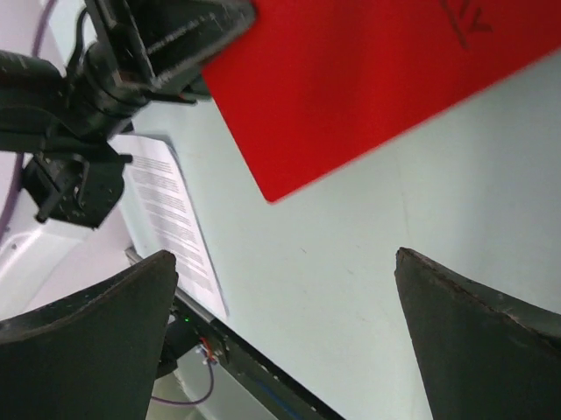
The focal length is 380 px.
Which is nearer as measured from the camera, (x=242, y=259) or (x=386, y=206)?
(x=386, y=206)

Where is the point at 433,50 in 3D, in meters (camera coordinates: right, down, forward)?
(0.069, -0.072, 0.168)

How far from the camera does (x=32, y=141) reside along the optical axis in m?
0.295

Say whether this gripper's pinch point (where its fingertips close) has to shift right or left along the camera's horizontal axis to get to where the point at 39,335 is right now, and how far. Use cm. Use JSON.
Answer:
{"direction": "left", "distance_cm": 4.5}

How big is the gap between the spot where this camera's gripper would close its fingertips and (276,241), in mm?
245

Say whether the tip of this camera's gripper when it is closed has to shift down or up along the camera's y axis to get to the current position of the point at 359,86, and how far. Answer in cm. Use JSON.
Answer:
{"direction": "up", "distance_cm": 8.2}

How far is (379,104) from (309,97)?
43mm

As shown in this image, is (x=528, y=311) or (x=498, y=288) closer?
(x=528, y=311)

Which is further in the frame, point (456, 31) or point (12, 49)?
point (12, 49)

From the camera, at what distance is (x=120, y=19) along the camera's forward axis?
0.816ft

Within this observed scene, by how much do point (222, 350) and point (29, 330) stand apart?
2.130ft

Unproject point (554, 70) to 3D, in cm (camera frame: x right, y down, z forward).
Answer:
(12.1, -6.2, 16.3)

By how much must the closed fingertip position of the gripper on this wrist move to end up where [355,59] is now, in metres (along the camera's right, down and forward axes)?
(0.036, -0.095, 0.043)

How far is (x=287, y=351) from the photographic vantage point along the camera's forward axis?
492mm

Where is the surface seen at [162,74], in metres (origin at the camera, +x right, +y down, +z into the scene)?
(-0.077, -0.089, 0.248)

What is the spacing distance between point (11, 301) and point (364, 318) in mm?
332

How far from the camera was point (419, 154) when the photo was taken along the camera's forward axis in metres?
0.230

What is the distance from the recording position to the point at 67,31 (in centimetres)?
58.0

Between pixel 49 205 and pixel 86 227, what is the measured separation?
1.58 inches

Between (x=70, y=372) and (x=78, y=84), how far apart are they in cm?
27.1

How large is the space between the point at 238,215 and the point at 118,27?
22.9cm

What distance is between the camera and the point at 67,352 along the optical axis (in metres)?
0.076

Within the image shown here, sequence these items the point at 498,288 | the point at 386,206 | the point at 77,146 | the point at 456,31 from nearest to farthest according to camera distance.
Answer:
the point at 456,31 < the point at 498,288 < the point at 386,206 < the point at 77,146

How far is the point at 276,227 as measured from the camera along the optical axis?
0.383 meters

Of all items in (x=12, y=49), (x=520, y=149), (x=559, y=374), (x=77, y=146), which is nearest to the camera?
(x=559, y=374)

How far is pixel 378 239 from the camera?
28.6 cm

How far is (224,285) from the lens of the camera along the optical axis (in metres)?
0.555
